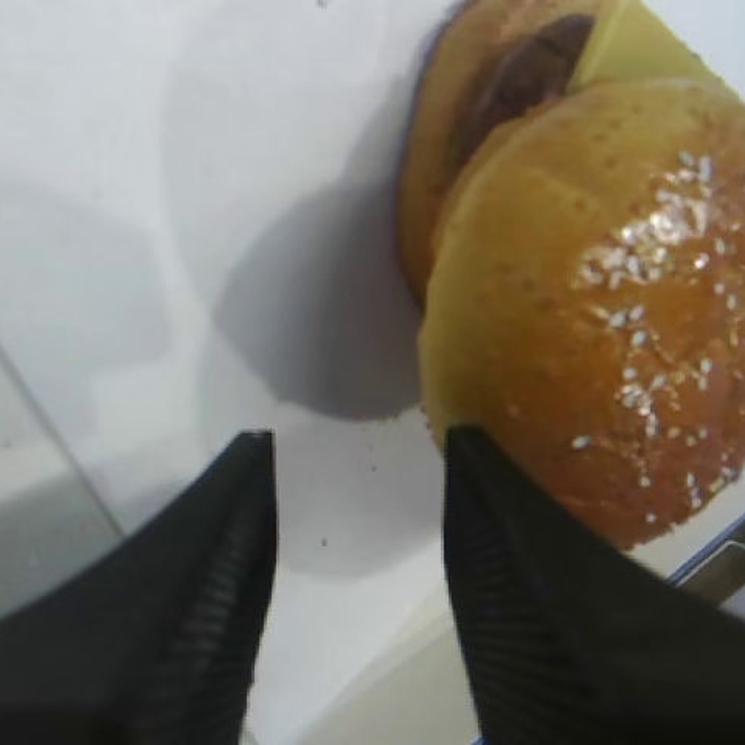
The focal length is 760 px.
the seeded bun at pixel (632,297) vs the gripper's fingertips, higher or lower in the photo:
higher
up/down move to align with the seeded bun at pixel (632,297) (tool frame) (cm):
3 up
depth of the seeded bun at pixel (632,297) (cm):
12
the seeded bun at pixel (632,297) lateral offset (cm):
4 to the right
